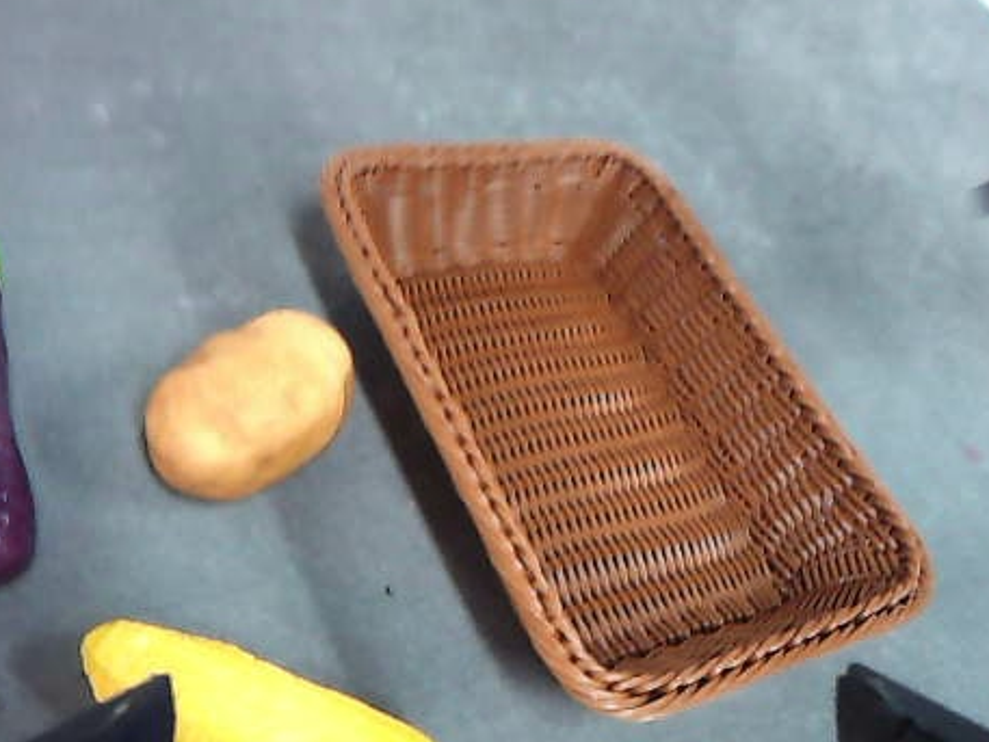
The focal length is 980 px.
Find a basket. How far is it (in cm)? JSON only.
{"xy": [689, 528], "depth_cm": 47.4}
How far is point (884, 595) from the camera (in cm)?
41.0
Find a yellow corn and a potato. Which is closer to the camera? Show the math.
Yellow corn: pixel (249, 712), depth ≈ 32.5 cm
Potato: pixel (256, 403), depth ≈ 37.6 cm
Comparison: 32.5 < 37.6
Closer to the camera: yellow corn
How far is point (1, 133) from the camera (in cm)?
48.3
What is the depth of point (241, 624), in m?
0.385
